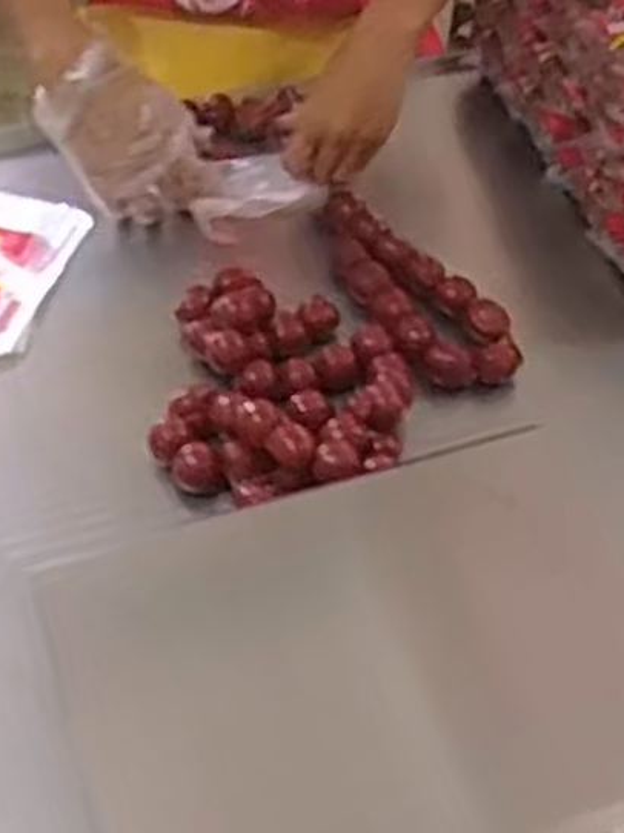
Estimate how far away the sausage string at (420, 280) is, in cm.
101.2
